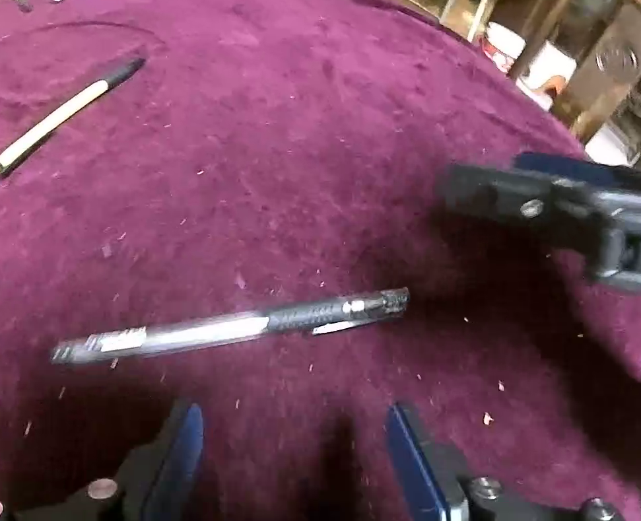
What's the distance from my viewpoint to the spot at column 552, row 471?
14.7 cm.
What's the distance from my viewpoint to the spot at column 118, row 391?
12.7 cm.
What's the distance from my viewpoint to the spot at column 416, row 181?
23.2 cm.
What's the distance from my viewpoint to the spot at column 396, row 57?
33.7 cm.
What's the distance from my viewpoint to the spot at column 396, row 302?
17.5 cm.
